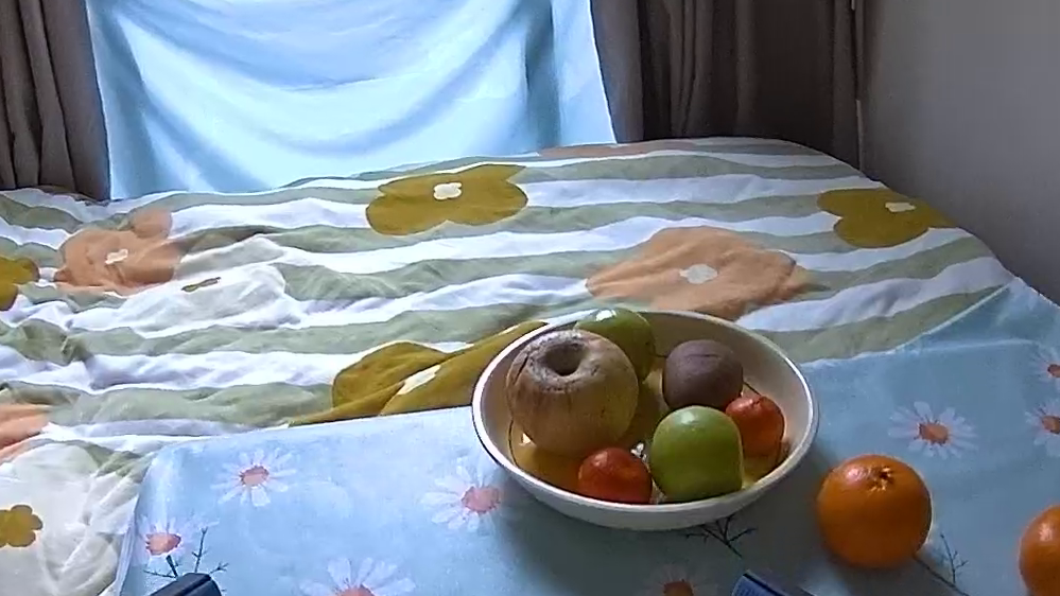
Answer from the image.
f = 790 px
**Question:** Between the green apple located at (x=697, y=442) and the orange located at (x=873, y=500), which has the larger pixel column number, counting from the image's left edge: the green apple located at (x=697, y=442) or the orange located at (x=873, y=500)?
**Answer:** The orange

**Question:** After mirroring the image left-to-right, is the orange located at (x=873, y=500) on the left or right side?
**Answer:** Left

